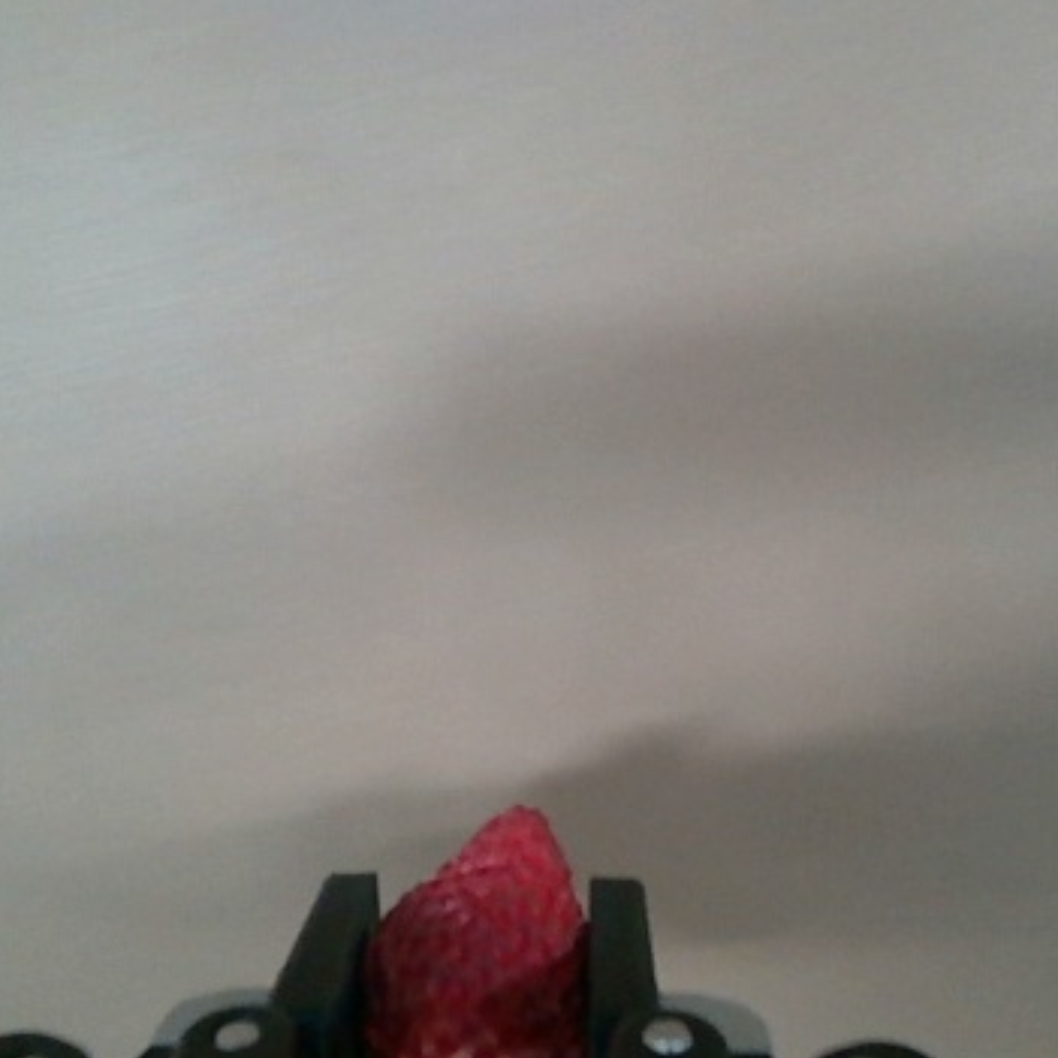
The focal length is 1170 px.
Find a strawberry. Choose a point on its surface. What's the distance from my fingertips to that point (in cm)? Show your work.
Where the fingertips would meet: pixel (488, 947), depth: about 16.4 cm
Strawberry: pixel (474, 969), depth: about 12.8 cm
Ahead = object depth - fingertip depth = 12.8 - 16.4 = -3.6 cm
Right of the fingertips: about 0.1 cm
Down from the fingertips: about -1.1 cm
Straight-line distance = sqrt(ahead^2 + right^2 + down^2) = sqrt((-3.6)^2 + 0.1^2 + (-1.1)^2) = 3.8 cm
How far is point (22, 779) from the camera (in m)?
0.195
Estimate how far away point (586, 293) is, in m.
0.172
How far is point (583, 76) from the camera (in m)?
0.166
